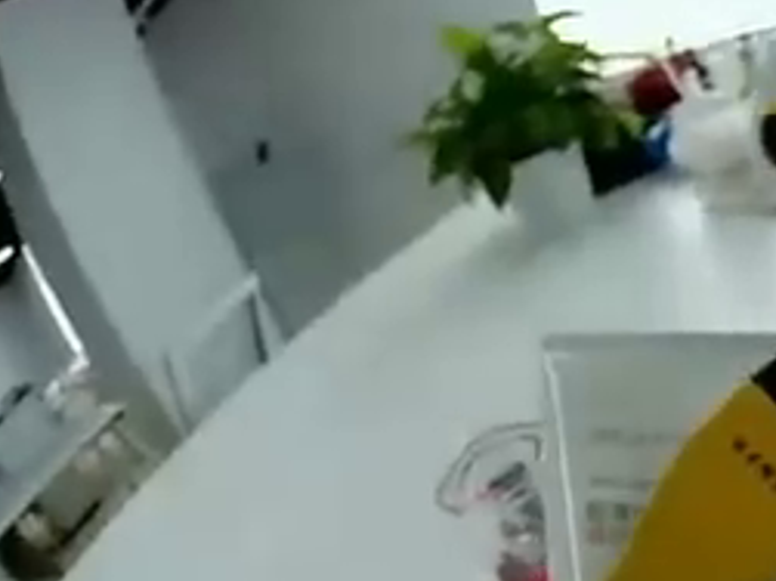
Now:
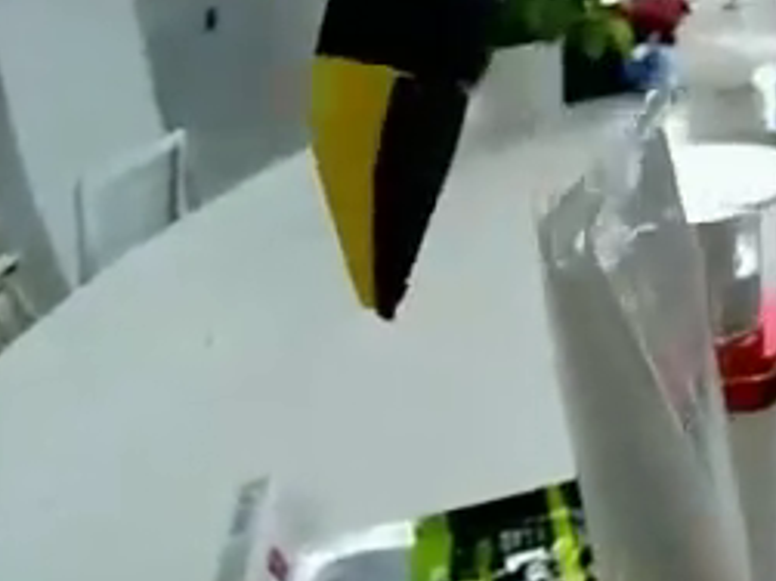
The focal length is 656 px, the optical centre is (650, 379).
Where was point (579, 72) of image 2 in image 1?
[603, 165]
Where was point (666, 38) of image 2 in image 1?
[676, 112]
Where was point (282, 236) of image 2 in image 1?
[358, 372]
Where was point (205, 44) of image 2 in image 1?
[262, 177]
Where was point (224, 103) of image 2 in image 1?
[294, 227]
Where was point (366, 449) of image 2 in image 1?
out of view
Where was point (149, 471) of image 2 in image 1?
out of view
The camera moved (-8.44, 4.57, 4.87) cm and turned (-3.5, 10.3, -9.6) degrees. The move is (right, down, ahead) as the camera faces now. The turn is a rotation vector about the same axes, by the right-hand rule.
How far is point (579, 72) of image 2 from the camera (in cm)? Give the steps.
In image 1: (603, 165)
Lens distortion: too large to triangulate
Estimated depth ≈ 98.1 cm
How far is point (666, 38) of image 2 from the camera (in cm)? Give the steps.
In image 1: (676, 112)
Lens distortion: too large to triangulate
Estimated depth ≈ 102.4 cm
